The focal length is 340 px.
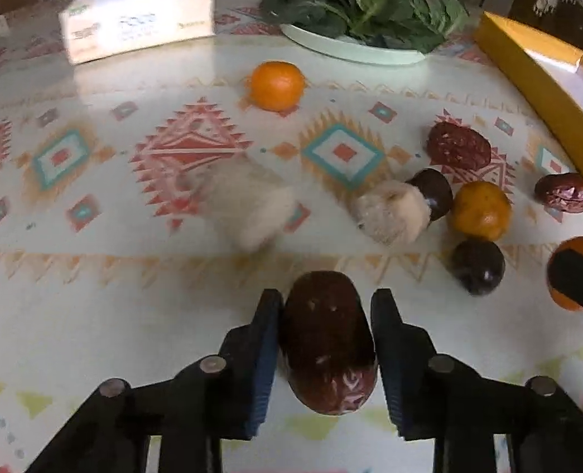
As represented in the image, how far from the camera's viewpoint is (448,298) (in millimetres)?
148

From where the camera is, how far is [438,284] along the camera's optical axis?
0.499 ft

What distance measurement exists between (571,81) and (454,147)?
37.0 centimetres

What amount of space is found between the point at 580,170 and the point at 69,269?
366 mm

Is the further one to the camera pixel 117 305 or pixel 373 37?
pixel 373 37

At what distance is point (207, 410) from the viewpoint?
0.069 meters

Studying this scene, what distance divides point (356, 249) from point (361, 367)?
2.72 inches

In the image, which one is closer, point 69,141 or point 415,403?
point 415,403

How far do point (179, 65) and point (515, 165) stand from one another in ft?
0.888

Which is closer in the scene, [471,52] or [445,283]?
[445,283]

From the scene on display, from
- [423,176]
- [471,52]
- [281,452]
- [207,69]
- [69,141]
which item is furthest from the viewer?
[471,52]

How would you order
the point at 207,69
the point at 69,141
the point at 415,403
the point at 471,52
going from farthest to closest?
the point at 471,52 → the point at 207,69 → the point at 69,141 → the point at 415,403

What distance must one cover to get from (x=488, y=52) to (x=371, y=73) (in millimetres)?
196

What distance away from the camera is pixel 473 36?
1.107ft

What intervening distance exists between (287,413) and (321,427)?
0.014 metres

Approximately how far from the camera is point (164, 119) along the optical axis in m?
0.202

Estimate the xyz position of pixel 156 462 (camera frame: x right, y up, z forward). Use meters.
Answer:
(-0.053, -0.087, 0.103)

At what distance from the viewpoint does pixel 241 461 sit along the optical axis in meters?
0.106

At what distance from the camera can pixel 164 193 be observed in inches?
6.70

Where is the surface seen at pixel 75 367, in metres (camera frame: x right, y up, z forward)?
(-0.093, -0.057, 0.117)

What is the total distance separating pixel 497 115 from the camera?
24.1cm

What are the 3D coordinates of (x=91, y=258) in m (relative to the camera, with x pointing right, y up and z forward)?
(-0.097, -0.012, 0.146)

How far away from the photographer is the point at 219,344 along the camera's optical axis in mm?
131
